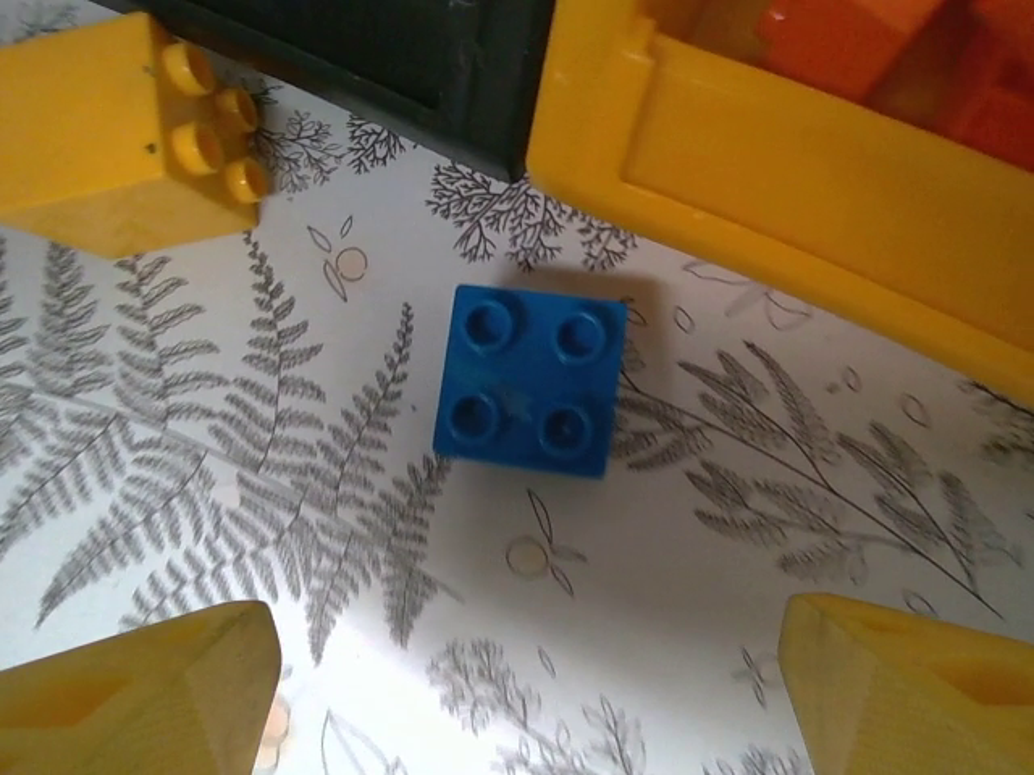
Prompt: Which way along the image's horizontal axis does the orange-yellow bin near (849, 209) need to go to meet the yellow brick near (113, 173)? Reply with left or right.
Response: left

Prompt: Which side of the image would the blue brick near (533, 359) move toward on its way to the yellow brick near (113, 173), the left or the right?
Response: left

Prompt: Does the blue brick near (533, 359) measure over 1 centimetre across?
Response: yes

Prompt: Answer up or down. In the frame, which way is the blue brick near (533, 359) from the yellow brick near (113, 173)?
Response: down

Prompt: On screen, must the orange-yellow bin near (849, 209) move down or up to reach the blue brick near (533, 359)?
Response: down

